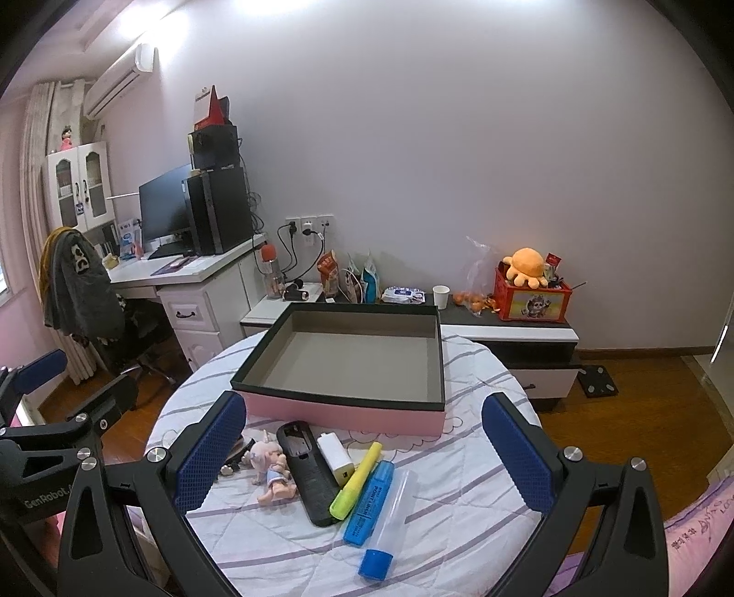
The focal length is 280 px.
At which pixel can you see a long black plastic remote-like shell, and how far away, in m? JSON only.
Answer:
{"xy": [308, 471], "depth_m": 0.277}

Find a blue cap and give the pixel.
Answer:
[375, 566]

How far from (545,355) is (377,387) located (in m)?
0.952

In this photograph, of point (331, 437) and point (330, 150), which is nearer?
point (331, 437)

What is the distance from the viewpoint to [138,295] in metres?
1.028

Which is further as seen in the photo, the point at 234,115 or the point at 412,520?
the point at 234,115

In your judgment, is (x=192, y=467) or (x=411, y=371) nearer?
(x=192, y=467)

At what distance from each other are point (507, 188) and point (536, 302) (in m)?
0.507

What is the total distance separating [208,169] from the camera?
97.1 centimetres

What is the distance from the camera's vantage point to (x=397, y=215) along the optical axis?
119.6cm

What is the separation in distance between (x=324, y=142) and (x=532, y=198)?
0.963 meters

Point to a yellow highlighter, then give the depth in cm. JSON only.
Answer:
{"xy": [357, 480], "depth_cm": 25.1}

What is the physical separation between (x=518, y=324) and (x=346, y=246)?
2.806 ft

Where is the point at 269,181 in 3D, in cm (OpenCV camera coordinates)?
(-45.3, -65.0, 122.7)

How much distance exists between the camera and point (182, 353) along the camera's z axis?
5.393ft

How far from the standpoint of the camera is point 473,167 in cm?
102.1

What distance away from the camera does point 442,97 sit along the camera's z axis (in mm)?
897

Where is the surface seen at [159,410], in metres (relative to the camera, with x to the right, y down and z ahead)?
(-1.145, 0.546, 1.234)

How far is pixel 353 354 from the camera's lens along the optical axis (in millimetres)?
475

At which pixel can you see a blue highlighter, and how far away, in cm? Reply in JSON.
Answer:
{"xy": [369, 503], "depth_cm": 23.8}

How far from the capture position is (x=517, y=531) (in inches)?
7.41
